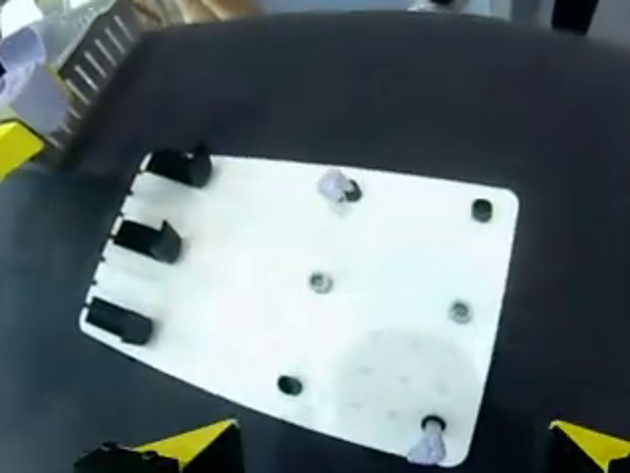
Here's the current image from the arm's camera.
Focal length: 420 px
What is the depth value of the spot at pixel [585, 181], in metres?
0.215 metres
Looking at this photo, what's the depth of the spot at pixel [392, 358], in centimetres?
21.0 centimetres
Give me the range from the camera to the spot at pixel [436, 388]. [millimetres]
195 millimetres
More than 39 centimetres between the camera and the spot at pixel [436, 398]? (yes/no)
no
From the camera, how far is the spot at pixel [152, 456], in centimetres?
7.6 centimetres
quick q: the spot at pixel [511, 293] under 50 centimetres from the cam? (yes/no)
yes
